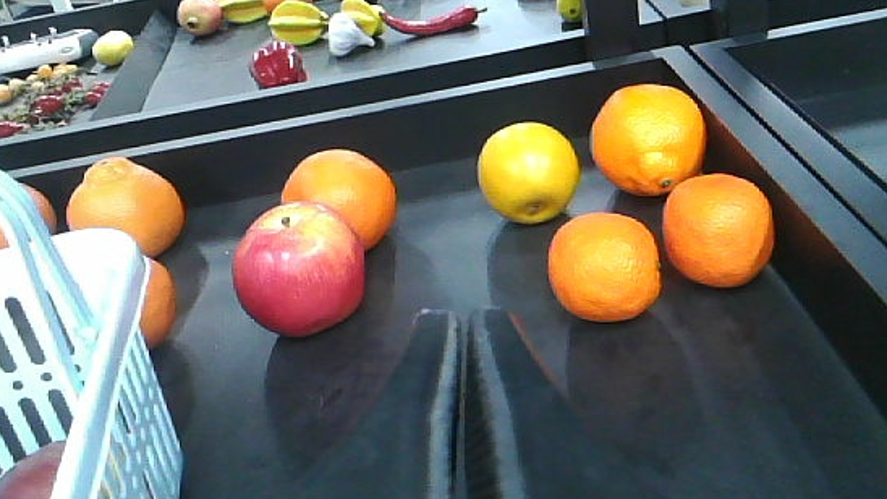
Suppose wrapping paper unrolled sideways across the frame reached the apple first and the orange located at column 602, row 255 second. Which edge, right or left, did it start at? Left.
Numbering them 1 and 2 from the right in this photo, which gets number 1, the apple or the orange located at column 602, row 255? The orange.
